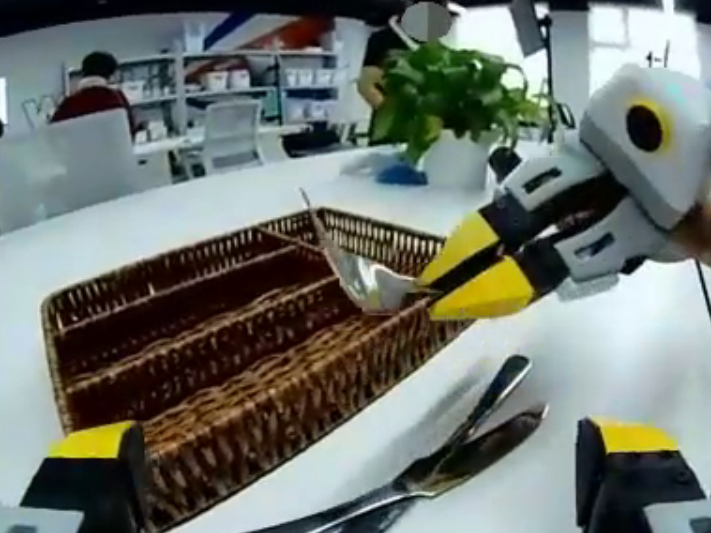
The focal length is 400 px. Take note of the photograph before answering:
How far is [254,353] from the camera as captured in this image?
0.920ft

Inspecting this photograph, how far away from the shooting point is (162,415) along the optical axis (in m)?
0.231

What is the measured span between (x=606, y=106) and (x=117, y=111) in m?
1.170

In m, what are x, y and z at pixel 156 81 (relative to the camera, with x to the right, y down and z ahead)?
(-2.332, -2.173, 3.898)

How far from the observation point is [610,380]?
0.815 feet

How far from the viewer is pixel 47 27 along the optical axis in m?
2.767

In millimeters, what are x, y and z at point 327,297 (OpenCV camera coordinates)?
(-23, 25, 321)

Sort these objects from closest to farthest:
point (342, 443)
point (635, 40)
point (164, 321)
1. point (342, 443)
2. point (164, 321)
3. point (635, 40)

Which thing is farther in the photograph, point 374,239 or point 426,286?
point 374,239

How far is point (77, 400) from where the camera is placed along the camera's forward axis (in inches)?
7.38

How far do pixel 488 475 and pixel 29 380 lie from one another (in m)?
0.364

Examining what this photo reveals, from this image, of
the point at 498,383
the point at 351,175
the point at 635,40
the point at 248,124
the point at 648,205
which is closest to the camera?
the point at 648,205

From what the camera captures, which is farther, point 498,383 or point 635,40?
point 635,40

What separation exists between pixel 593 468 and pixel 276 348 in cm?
24.8

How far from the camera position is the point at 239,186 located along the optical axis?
91.5 cm

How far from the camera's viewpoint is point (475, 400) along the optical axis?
0.249 m

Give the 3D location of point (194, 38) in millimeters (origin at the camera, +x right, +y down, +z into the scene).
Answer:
(-1918, -2729, 3917)

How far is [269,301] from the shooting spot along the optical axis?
37.6 centimetres

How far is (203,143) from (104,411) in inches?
98.63

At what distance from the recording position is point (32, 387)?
0.242 m

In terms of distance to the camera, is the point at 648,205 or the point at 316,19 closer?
the point at 648,205

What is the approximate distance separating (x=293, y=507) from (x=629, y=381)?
0.251 metres

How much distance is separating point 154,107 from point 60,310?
4.665m
